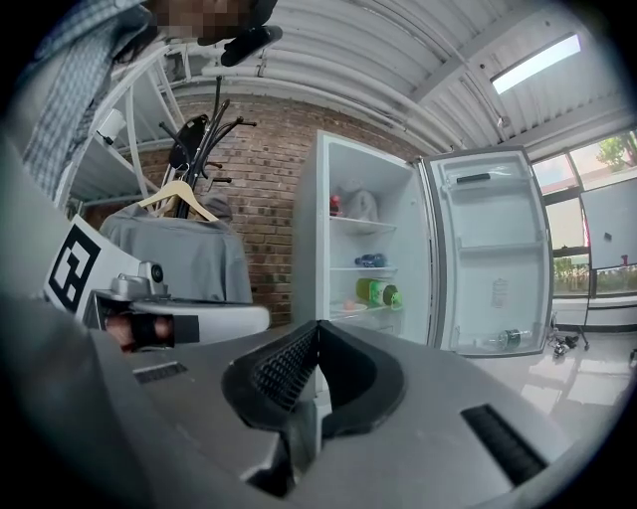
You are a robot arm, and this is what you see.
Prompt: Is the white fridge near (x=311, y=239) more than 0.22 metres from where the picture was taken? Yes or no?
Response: yes

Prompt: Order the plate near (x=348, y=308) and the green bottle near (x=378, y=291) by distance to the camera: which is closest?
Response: plate

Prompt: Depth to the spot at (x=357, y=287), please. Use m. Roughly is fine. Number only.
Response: 0.83

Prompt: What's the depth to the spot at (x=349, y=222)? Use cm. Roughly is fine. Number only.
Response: 64

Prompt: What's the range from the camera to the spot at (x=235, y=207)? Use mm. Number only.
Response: 882

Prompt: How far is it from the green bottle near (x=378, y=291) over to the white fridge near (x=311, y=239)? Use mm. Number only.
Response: 436

